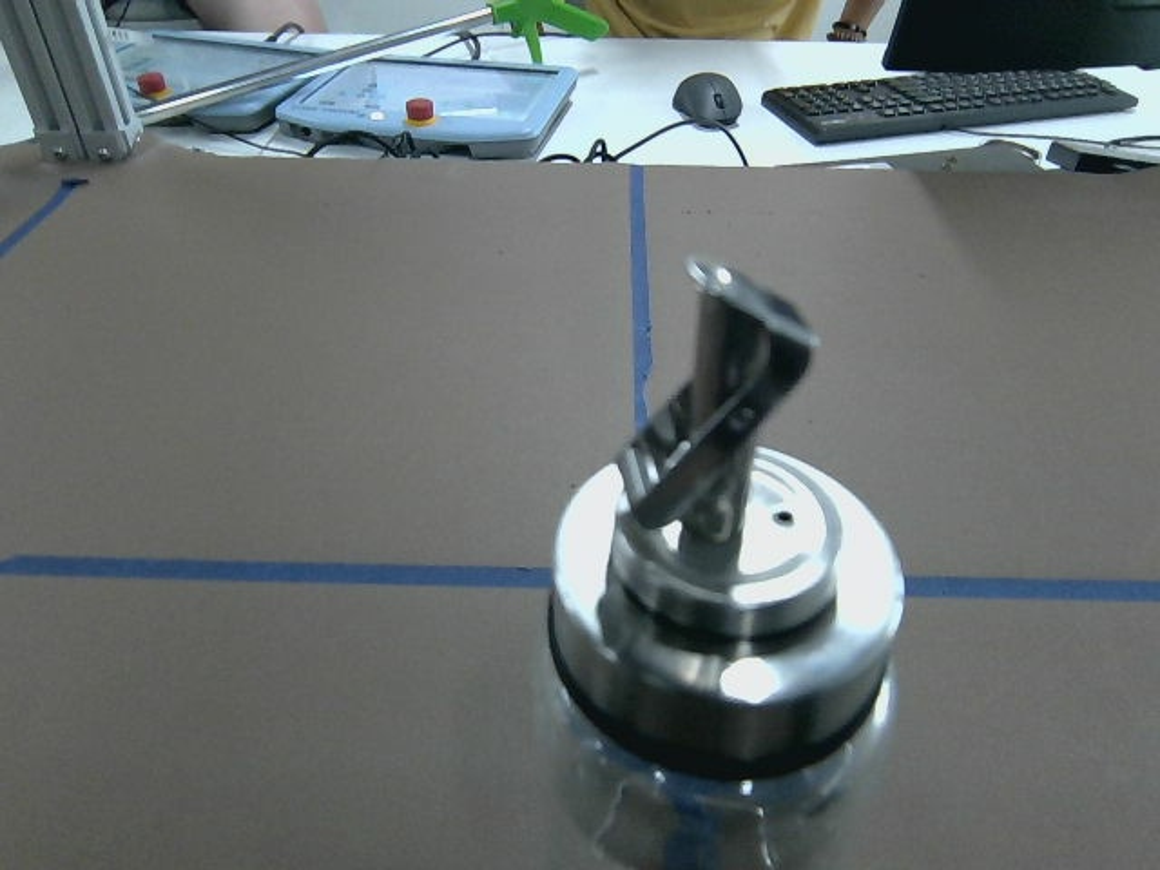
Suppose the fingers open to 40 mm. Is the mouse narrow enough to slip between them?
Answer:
no
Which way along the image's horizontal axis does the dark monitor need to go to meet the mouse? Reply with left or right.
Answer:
left
